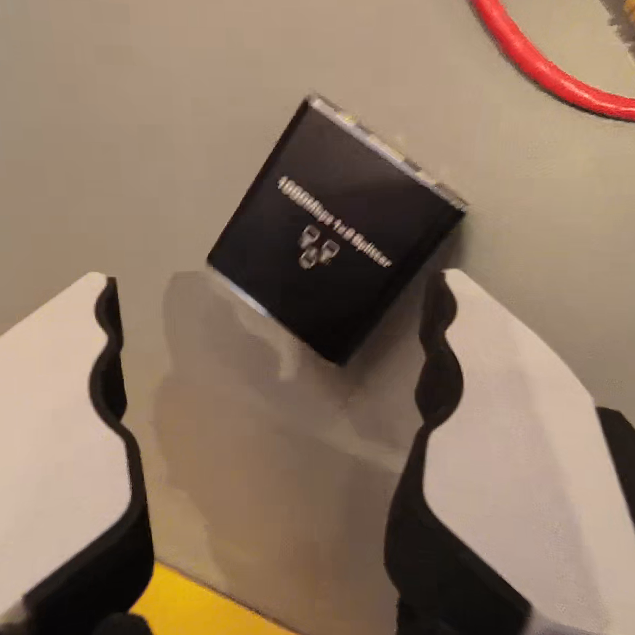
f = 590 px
Is the distance from the camera to point [559, 102] greater than the distance to point [367, 500]? Yes or no?
No
Work out how far point [36, 69] is from the camera's viewpoint.
~0.20 metres
I'm checking: point [619, 577] further than 0.042 metres from the camera? Yes or no?
Yes
